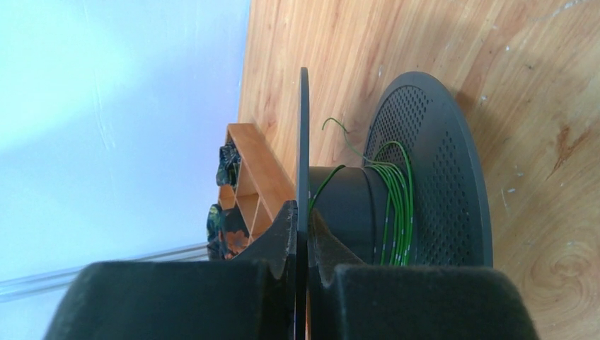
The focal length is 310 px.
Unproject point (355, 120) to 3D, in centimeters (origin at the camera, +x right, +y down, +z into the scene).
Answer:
(4.9, -5.1, 30.1)

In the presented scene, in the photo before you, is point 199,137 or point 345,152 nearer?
point 345,152

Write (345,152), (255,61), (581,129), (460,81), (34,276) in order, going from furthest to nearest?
(34,276)
(255,61)
(345,152)
(460,81)
(581,129)

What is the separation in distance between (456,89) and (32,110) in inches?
23.45

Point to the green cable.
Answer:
[395,205]

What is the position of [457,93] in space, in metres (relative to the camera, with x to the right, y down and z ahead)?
(0.103, -0.054, 0.205)

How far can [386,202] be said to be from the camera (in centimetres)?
16.7

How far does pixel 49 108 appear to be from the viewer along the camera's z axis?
0.482 meters

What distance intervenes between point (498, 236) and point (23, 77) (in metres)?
0.621

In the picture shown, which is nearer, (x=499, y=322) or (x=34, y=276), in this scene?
(x=499, y=322)

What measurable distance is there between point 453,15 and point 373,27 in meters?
0.079

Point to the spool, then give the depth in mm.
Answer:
(433, 177), 147 mm

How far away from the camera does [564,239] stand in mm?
160

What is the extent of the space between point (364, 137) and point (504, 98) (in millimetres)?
128

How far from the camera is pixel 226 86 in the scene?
0.584 meters

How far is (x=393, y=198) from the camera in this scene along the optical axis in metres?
0.166

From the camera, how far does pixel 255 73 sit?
0.517 meters

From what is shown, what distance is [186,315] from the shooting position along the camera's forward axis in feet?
0.100

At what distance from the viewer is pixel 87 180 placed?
579 millimetres
